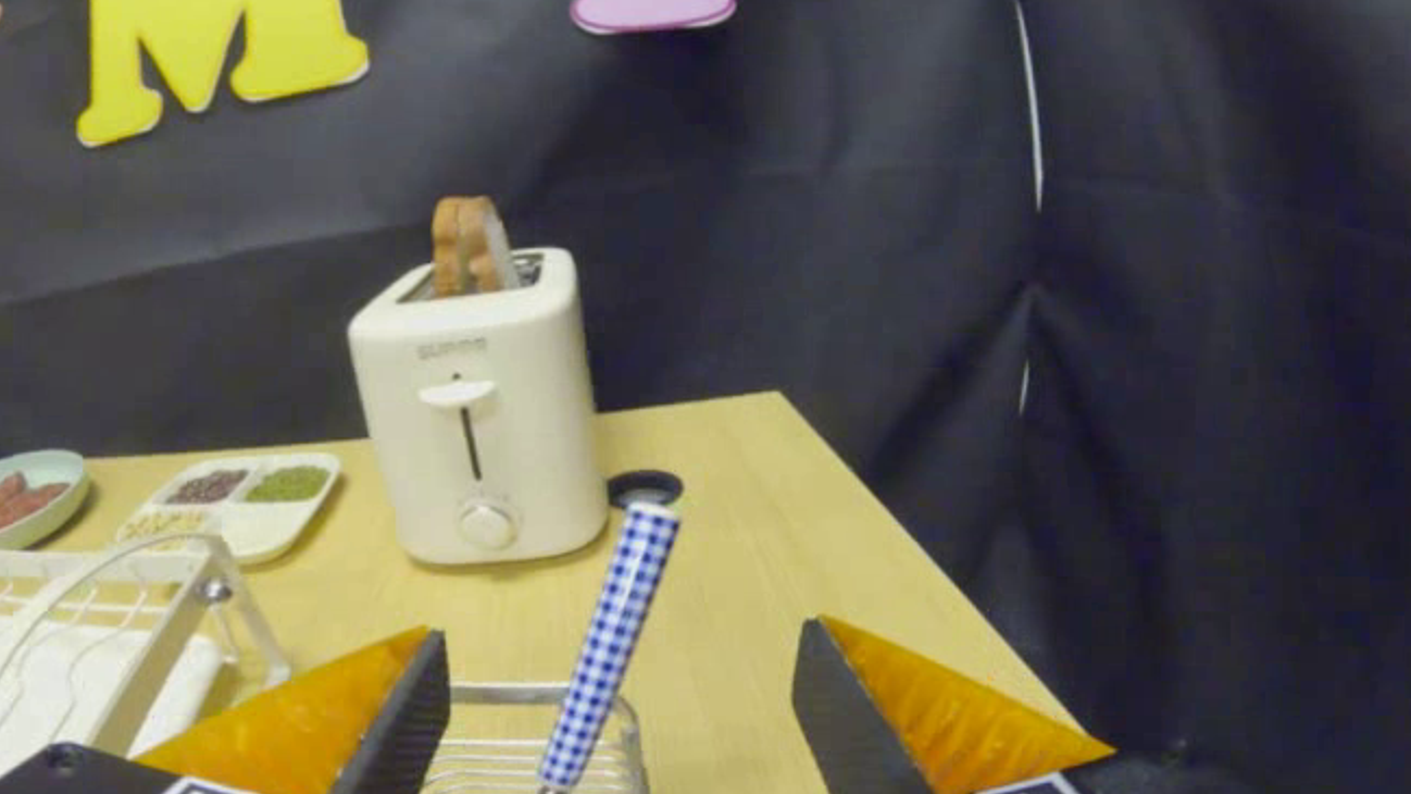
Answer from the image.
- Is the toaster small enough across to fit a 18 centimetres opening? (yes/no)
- Yes.
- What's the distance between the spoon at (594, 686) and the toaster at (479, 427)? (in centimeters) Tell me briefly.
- 22.7 centimetres
